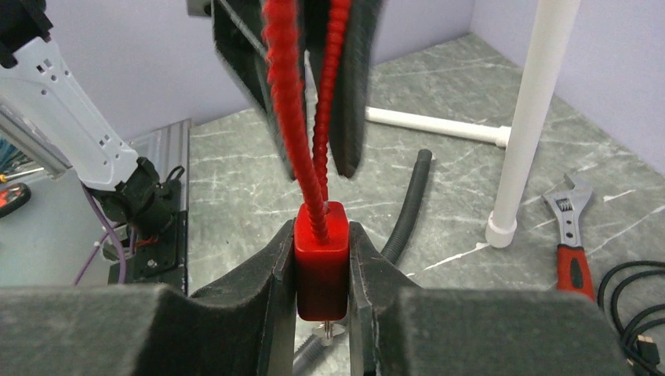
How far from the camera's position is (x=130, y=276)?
528 mm

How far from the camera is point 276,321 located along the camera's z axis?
0.285ft

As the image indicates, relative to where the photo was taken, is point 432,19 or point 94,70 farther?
point 432,19

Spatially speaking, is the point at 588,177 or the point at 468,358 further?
the point at 588,177

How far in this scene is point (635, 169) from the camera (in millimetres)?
496

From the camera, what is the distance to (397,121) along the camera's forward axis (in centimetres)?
63.4

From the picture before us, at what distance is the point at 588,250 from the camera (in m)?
0.435

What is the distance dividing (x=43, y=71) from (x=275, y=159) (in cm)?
36.1

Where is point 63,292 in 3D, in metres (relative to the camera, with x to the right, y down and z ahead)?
(-0.027, 0.010, 0.033)

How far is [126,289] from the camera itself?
0.034 m

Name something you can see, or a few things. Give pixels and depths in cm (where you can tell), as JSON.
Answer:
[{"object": "red lock", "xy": [320, 262], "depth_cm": 10.9}, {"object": "cable", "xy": [286, 94]}, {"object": "wrench", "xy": [572, 227], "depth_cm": 44.7}, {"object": "small metal stub", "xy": [325, 333]}, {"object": "white pipe", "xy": [533, 117], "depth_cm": 29.3}]

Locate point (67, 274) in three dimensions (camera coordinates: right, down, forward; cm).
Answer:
(-45.3, 14.7, 56.2)

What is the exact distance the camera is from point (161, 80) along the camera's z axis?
27.92 inches

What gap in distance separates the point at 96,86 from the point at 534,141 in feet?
2.566

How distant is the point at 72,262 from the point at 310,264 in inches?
25.89

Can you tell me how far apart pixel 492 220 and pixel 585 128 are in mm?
292

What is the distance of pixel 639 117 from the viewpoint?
0.494 m

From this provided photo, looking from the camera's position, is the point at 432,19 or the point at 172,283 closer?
the point at 172,283
